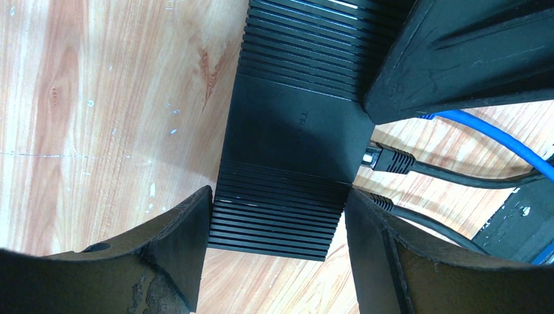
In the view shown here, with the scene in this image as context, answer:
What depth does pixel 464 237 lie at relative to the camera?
19.1 centimetres

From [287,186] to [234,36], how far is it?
0.074m

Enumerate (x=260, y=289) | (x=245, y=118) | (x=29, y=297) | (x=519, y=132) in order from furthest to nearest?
(x=260, y=289)
(x=519, y=132)
(x=245, y=118)
(x=29, y=297)

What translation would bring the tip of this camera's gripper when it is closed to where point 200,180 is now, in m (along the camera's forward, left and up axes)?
(0.010, 0.044, 0.005)

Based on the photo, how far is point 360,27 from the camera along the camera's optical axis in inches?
4.29

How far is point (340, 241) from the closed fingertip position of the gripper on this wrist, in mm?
66

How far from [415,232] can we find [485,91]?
0.053 meters

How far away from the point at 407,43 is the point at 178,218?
100 millimetres

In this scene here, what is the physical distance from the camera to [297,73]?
4.48 inches

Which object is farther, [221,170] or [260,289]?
[260,289]

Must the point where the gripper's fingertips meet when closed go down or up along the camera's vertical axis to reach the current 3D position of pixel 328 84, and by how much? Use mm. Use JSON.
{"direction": "up", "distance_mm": 49}

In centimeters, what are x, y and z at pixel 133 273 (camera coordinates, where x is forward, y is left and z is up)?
(6.6, 3.5, -2.7)

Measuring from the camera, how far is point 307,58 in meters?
0.112

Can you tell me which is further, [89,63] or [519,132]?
[519,132]

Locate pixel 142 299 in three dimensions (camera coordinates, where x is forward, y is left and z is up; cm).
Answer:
(7.1, 3.5, -3.6)

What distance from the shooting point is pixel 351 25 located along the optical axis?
0.109 m

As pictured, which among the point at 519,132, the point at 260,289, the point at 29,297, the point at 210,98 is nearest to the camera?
the point at 29,297

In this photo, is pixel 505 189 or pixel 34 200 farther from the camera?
pixel 505 189

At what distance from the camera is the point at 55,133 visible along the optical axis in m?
0.141

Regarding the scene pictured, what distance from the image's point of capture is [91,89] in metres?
0.134

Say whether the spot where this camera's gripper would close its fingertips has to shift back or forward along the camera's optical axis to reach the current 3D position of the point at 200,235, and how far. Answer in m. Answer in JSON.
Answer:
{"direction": "back", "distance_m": 0.027}

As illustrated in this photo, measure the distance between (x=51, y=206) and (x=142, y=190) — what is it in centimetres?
5.2

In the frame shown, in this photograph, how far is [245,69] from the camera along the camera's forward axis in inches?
4.40

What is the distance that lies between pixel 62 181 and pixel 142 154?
47mm

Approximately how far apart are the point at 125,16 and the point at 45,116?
2.53 inches

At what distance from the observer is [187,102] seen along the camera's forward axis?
14.1 centimetres

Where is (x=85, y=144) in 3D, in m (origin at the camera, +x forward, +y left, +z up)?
(0.144, 0.102, 0.008)
